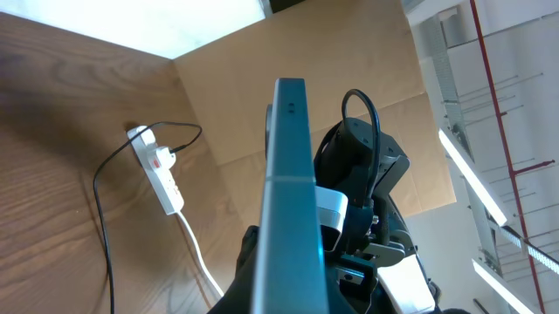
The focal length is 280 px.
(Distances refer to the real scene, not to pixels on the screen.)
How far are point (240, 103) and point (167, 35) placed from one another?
32.4 centimetres

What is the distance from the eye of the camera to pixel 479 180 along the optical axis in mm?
2961

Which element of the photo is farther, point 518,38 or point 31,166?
point 518,38

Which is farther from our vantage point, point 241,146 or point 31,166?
point 241,146

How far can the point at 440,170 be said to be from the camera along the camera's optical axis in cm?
98.9

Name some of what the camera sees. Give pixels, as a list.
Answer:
- white cord (198,252)

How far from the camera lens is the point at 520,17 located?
2615 mm

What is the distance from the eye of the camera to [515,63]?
280.5 centimetres

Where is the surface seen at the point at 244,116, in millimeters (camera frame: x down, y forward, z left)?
(-147, 1014, 131)

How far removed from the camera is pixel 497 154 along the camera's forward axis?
120.16 inches

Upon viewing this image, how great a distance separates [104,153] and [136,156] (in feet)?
0.306

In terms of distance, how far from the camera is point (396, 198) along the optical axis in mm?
1034

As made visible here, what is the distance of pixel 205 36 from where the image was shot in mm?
885

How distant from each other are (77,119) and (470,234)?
4.235 meters

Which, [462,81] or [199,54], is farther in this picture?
[462,81]

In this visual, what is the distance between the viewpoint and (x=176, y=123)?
0.851 meters

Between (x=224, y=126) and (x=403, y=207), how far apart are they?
2.352 feet

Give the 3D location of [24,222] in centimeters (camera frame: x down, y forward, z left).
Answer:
(8.1, 34.6, 31.6)
